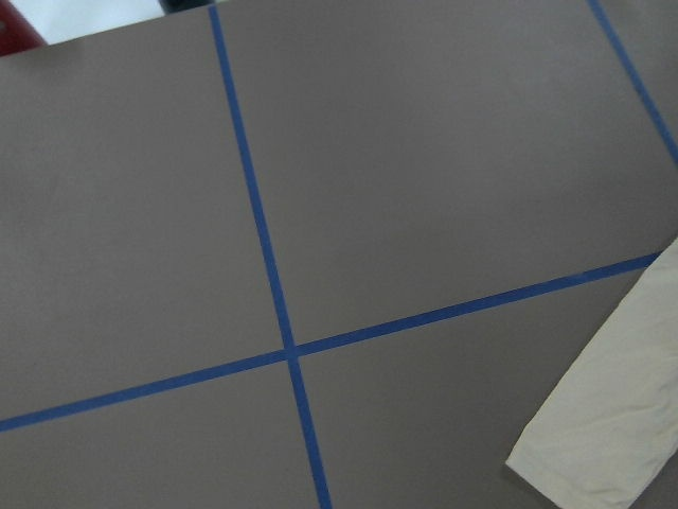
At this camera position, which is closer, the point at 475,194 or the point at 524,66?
the point at 475,194

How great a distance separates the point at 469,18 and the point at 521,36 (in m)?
0.055

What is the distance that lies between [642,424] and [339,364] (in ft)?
0.810

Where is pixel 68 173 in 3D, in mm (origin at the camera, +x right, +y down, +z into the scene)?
(-263, -82, 478)

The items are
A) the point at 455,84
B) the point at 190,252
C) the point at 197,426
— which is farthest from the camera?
the point at 455,84

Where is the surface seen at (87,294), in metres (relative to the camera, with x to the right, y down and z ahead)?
(-0.228, 0.033, 0.445)

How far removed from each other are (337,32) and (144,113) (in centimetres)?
21.1

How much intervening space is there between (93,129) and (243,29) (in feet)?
0.599

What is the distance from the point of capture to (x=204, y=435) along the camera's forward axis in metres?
0.409

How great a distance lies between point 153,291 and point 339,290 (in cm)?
16.8

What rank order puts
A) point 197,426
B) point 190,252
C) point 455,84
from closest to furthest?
point 197,426 < point 190,252 < point 455,84

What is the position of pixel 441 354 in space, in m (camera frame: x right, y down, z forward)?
(0.086, 0.082, 0.417)

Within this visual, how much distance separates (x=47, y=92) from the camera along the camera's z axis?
502 millimetres

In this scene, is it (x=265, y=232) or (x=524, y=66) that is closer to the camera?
(x=265, y=232)

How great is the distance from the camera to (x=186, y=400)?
0.417m

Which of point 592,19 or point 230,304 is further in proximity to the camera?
point 592,19

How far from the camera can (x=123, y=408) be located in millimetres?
417

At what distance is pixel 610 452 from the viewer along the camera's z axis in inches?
15.27

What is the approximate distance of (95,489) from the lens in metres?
0.402

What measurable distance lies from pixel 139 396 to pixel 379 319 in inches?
8.46

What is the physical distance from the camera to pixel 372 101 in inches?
18.97

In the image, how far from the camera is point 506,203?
44.8 cm

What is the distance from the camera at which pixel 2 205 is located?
47.2 centimetres
